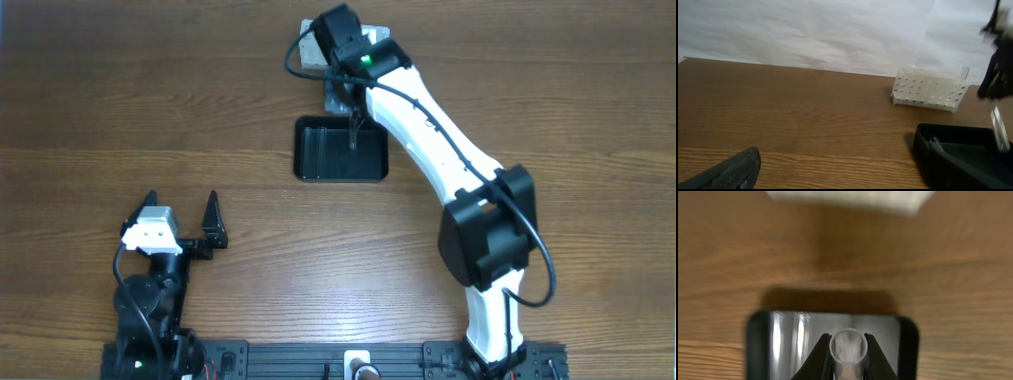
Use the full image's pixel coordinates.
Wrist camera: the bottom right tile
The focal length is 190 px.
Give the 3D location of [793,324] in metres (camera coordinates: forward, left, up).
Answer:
(0.239, 0.066, -0.049)

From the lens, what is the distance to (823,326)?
23.8 cm

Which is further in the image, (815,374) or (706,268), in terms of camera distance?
(706,268)

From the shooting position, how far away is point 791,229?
0.786 ft

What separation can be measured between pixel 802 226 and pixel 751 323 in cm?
13.1

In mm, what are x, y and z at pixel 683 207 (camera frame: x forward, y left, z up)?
(246, 211, 101)

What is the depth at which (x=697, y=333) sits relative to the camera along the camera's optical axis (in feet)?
0.82

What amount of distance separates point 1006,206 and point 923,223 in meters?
0.10

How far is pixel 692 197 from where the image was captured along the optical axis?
0.24 metres

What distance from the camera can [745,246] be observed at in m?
0.24

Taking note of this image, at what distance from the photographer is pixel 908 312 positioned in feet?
0.77

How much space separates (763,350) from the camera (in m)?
0.23

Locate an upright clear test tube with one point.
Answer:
(848, 347)

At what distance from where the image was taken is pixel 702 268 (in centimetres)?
24.7

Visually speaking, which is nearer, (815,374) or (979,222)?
(815,374)

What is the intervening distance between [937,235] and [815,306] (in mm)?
177

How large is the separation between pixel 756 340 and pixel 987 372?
288 millimetres
